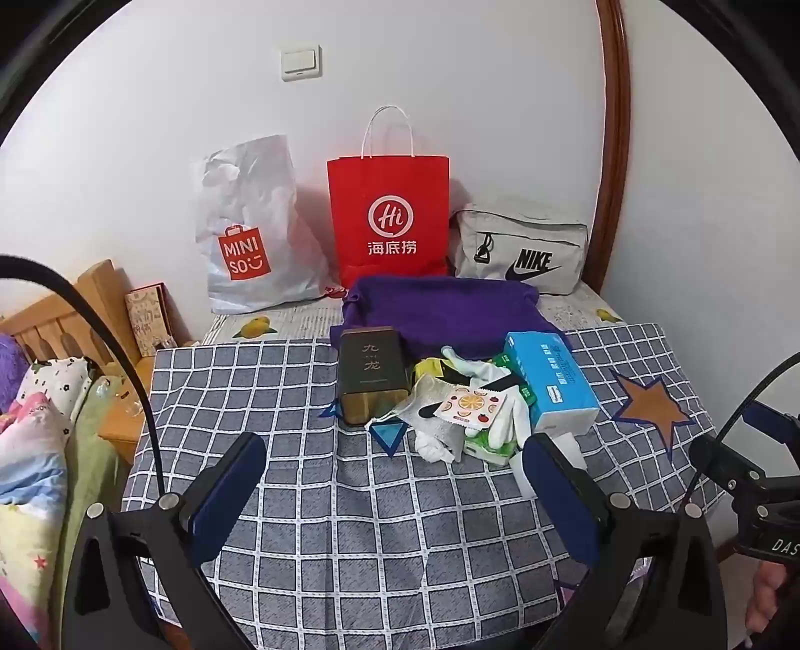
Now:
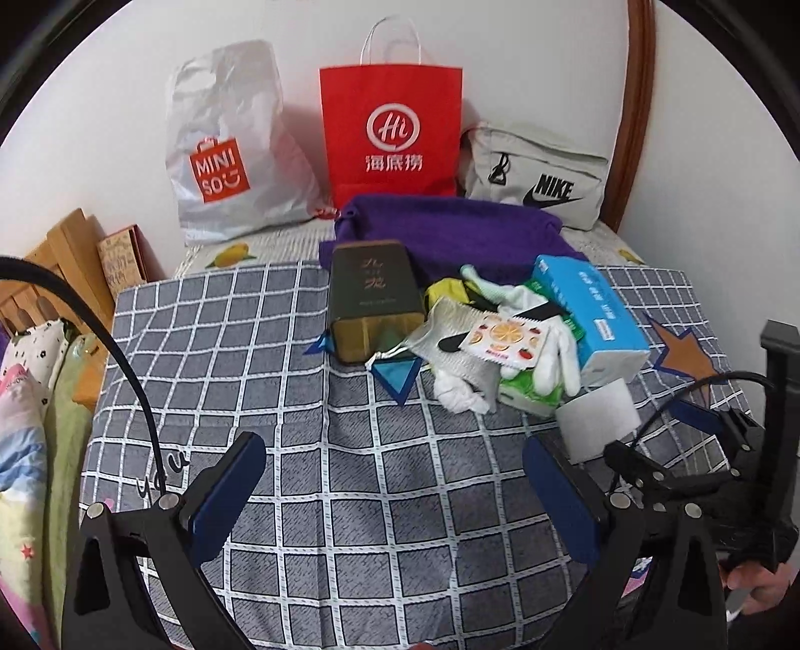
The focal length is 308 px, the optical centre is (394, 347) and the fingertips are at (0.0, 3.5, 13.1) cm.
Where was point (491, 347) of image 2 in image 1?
[457, 413]
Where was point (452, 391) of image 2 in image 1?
[427, 447]
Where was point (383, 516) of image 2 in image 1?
[374, 533]
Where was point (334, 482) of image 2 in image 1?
[340, 509]
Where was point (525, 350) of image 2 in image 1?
[484, 415]
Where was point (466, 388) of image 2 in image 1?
[438, 444]
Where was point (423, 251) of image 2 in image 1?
[412, 335]
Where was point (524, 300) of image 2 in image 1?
[490, 374]
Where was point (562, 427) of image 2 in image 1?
[515, 473]
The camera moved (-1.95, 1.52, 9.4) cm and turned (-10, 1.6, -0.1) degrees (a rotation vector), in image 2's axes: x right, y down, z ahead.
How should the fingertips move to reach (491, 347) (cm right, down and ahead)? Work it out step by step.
Same point in image 1: (457, 413)
Lens distortion: small
With the camera's turn undone = (457, 413) rotated by (10, -1.6, 0.1) degrees = (447, 358)
Parallax in x = 447 - 491 = -44 px
Pixels from centre = 447 - 394 = 53 px
Depth = (focal length * move right - pixels from centre * move ahead) / parallax = (308 * (-1.95) - 53 * 9.4) / (-44) = (-600.6 - 498.2) / (-44) = -1098.8 / (-44) = 25.0 cm
Right of the camera ≈ 8.2 cm
Down from the camera ≈ 0.0 cm
From the fingertips = (right, down, depth) - fingertips = (8.2, 0.0, 25.0) - (0.0, 3.5, 13.1) = (8.2, -3.5, 11.9) cm
Between the fingers? no
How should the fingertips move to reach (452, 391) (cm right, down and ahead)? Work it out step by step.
Same point in image 1: (427, 447)
Lens distortion: small
With the camera's turn undone = (427, 447) rotated by (10, -1.6, 0.1) degrees = (417, 390)
Parallax in x = 417 - 452 = -35 px
Pixels from centre = 417 - 394 = 23 px
Depth = (focal length * move right - pixels from centre * move ahead) / parallax = (308 * (-1.95) - 23 * 9.4) / (-35) = (-600.6 - 216.2) / (-35) = -816.8 / (-35) = 23.3 cm
Right of the camera = (x - centre x) * depth / focal length = (452 - 394) * 23.3 / 308 = 4.4 cm
Down from the camera = (y - centre y) * depth / focal length = (391 - 347) * 23.3 / 308 = 3.3 cm
From the fingertips = (right, down, depth) - fingertips = (4.4, 3.3, 23.3) - (0.0, 3.5, 13.1) = (4.4, -0.2, 10.2) cm
Between the fingers? no
